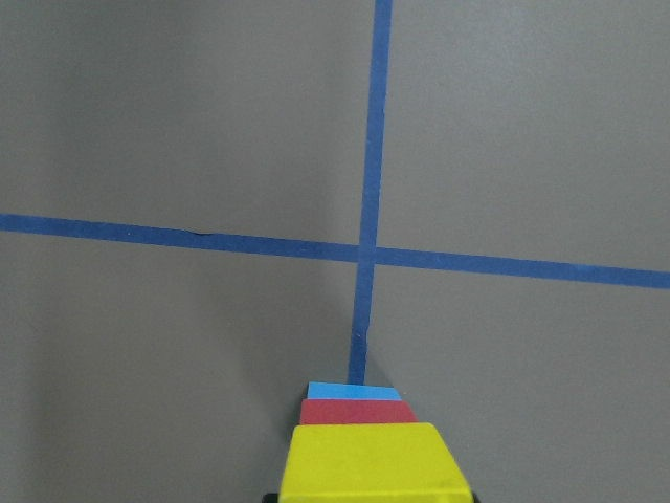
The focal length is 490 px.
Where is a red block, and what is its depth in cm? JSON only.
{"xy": [317, 411], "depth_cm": 21.6}
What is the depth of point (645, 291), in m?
0.287
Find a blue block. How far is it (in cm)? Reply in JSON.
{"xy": [319, 390], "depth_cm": 27.1}
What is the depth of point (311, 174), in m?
0.283
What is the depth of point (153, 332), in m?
0.280
